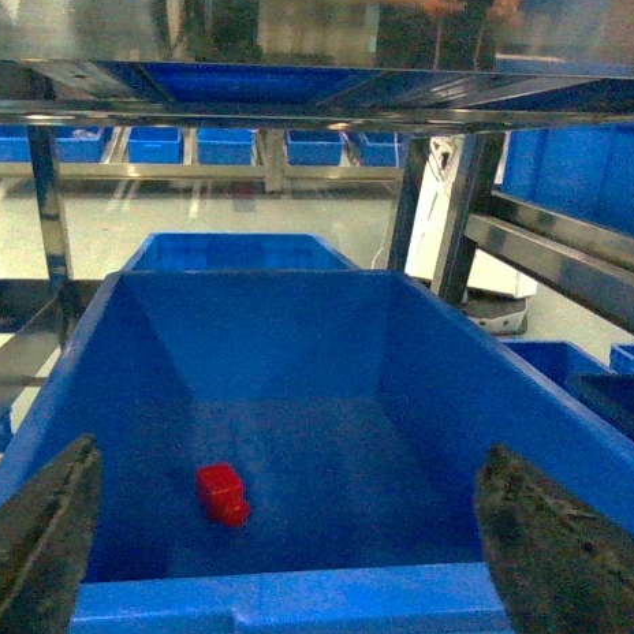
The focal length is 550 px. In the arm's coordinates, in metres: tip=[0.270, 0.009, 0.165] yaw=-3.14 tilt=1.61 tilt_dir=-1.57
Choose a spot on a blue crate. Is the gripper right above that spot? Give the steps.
Blue crate: at (558, 444)
Where the gripper would land: below the picture
Offset right in the picture ≈ 0.199 m
Offset up in the picture ≈ 0.200 m
Picture right, in the arm's axes = (cos(yaw), sin(yaw)) = (cos(-3.14), sin(-3.14)) = (-1.000, -0.002)
Picture up, in the arm's axes = (-sin(yaw), cos(yaw)) = (0.002, -1.000)
Move = offset right × picture right + offset up × picture up = 0.199 × (-1.000, -0.002) + 0.200 × (0.002, -1.000) = (-0.199, -0.200) m
Goal = tip + move = (0.270, 0.009) + (-0.199, -0.200) = (0.071, -0.191) m
Length of the move = √((-0.199)² + (-0.200)²) = 0.282 m
Lined up (within 0.02 m)? 0.282 ≥ 0.02, so no
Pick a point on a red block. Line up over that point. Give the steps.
Red block: at (222, 493)
Where the gripper would land: below the picture
Offset right in the picture ≈ -0.019 m
Offset up in the picture ≈ 0.276 m
Picture right, in the arm's axes = (cos(yaw), sin(yaw)) = (cos(-3.14), sin(-3.14)) = (-1.000, -0.002)
Picture up, in the arm's axes = (-sin(yaw), cos(yaw)) = (0.002, -1.000)
Move = offset right × picture right + offset up × picture up = -0.019 × (-1.000, -0.002) + 0.276 × (0.002, -1.000) = (0.020, -0.276) m
Goal = tip + move = (0.270, 0.009) + (0.020, -0.276) = (0.290, -0.267) m
Length of the move = √(0.020² + (-0.276)²) = 0.277 m
Lined up before moving (within 0.02 m)? 0.277 ≥ 0.02, so no
